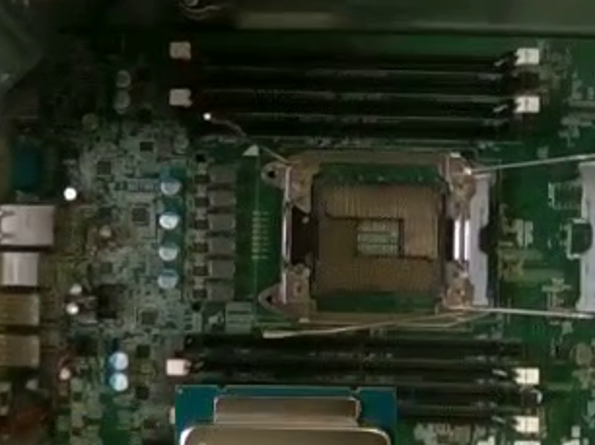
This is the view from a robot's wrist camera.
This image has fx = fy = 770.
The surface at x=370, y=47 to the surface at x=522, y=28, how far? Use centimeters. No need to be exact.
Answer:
7 centimeters.
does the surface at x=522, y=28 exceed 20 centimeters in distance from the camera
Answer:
Yes.
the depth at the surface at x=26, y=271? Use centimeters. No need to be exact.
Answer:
31 centimeters.
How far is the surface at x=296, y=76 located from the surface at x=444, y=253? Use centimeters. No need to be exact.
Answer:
10 centimeters.
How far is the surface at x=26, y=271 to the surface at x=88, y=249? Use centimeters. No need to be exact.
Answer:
3 centimeters.
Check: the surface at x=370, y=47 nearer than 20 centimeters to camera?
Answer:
No.
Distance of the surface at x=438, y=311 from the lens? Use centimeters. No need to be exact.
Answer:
35 centimeters.
